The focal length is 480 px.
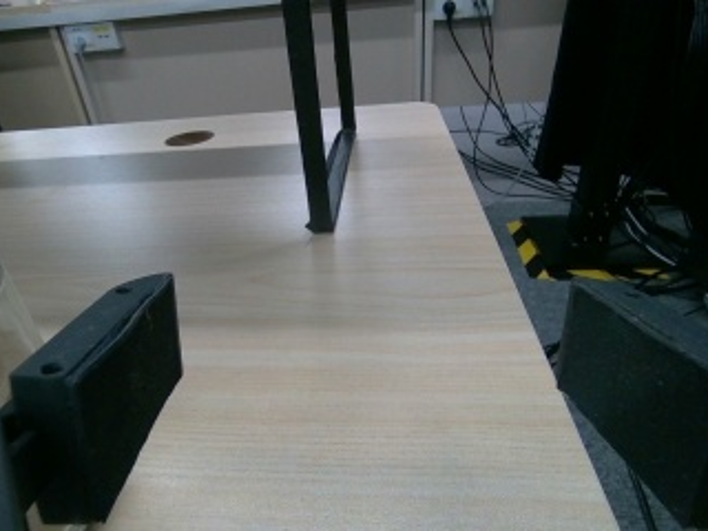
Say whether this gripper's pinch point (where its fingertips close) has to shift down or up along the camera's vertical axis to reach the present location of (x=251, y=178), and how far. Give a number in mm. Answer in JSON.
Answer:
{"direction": "up", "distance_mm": 90}

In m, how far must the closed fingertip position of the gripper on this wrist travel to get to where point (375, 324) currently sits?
0.155

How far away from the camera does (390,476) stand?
18.7cm

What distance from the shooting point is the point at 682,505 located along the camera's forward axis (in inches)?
2.94

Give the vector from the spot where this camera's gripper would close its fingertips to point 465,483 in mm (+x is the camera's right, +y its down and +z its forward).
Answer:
(40, 76, 71)

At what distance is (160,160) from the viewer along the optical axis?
0.516 m

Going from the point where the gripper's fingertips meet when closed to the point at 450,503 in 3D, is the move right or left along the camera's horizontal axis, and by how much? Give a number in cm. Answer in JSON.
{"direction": "right", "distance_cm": 3.3}

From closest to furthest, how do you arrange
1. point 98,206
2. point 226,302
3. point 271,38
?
1. point 226,302
2. point 98,206
3. point 271,38

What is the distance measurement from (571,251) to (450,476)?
1225mm

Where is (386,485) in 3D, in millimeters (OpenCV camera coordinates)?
(12, 84, 183)

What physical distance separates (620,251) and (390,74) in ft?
2.692

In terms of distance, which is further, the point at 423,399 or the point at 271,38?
the point at 271,38

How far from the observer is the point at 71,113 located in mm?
1517

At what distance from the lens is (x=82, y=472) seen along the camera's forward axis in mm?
64

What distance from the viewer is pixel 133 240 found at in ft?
1.188

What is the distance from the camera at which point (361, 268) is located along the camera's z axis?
0.314 m

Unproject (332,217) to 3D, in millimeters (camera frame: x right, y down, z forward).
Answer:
(-16, -35, 354)

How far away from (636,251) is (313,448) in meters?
1.319

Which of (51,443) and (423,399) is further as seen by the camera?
(423,399)

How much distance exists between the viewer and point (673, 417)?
2.97 inches

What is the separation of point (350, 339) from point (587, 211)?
1126 mm

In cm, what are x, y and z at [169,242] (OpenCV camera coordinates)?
(-14.0, -1.7, 35.5)

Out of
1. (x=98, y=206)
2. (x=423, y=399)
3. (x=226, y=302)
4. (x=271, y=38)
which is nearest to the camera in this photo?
(x=423, y=399)

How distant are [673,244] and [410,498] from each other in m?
1.325

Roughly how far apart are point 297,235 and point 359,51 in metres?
1.258

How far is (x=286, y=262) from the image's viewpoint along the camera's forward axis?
0.325 m

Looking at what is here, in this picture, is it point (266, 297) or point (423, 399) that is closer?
point (423, 399)
